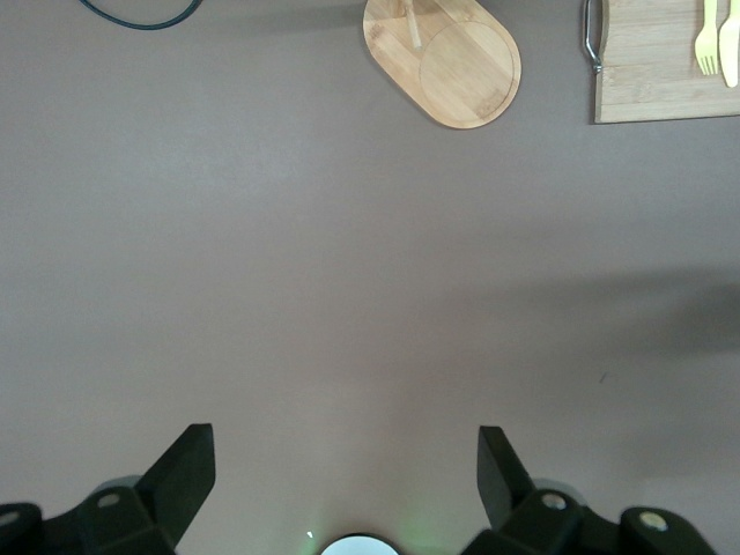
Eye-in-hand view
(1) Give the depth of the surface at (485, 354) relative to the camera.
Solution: About 0.653 metres
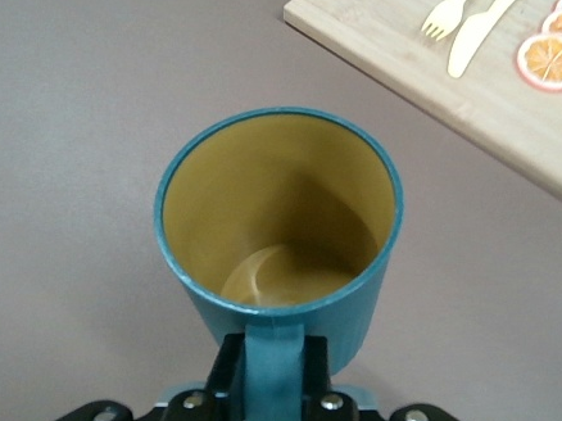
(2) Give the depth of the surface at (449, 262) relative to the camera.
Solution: About 0.364 metres
